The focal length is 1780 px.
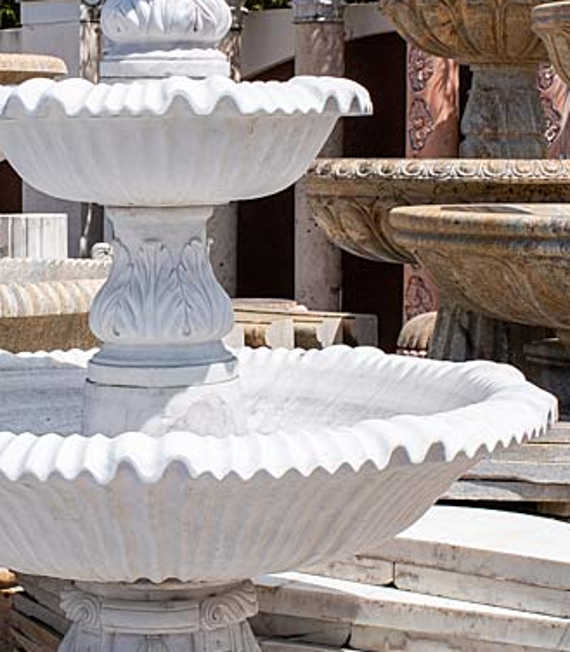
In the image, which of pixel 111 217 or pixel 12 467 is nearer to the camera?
pixel 12 467

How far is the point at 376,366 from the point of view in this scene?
3.39 metres

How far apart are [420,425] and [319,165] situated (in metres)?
4.50

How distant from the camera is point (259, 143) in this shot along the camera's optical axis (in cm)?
278

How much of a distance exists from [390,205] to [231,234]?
5.53 metres

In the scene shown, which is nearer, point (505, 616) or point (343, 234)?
point (505, 616)

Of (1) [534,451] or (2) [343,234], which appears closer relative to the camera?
(1) [534,451]

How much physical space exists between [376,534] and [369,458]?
34cm

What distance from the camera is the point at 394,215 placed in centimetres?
612

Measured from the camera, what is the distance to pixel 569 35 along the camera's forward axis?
596cm

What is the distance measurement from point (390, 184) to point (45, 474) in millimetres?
4459

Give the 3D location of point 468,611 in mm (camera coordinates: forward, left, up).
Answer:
(3267, -332, -517)

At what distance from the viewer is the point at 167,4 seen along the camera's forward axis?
10.1ft

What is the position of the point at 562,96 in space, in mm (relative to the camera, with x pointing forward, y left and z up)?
(9597, -1471, 1222)

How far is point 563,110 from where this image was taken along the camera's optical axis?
31.5 ft

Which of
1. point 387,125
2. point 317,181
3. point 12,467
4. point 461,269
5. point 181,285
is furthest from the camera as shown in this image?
point 387,125

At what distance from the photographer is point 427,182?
6762 millimetres

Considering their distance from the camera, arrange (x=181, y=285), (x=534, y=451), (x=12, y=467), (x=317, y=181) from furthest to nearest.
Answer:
(x=317, y=181), (x=534, y=451), (x=181, y=285), (x=12, y=467)

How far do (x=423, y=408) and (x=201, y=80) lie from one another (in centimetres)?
77

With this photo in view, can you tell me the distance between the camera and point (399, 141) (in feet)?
41.9

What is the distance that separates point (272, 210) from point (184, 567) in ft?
34.8

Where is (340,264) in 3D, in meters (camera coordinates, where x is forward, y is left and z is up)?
(11.25, -0.35, 0.39)

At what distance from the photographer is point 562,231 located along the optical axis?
5.54 metres
